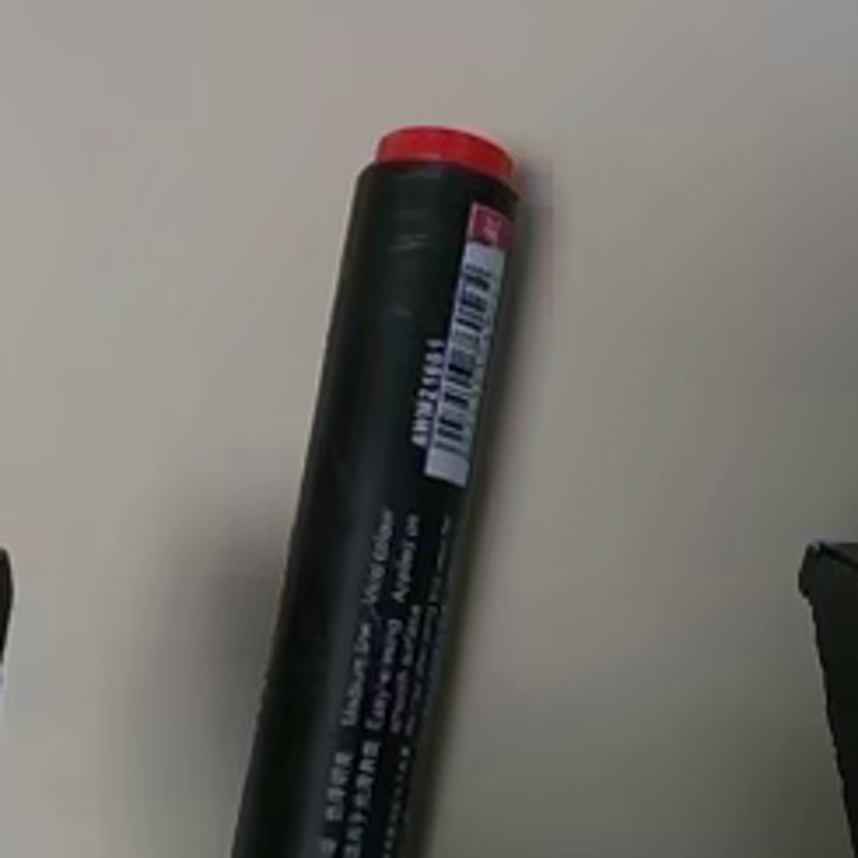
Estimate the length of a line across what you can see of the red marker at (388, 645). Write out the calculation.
Actual size ≈ 1.8 cm
Endpoints: (280, 625), (452, 657)
Apparent size = √((452 - 280)² + (657 - 625)²) = 175 px
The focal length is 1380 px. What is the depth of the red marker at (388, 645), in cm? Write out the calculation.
Distance = focal length · actual size / apparent size = 1380 · 1.8 / 175 = 14.2 cm
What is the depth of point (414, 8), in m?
0.158
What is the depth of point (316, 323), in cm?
15.5
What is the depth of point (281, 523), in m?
0.152
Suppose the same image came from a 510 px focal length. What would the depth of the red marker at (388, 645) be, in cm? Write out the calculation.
Distance = focal length · actual size / apparent size = 510 · 1.8 / 175 = 5.2 cm
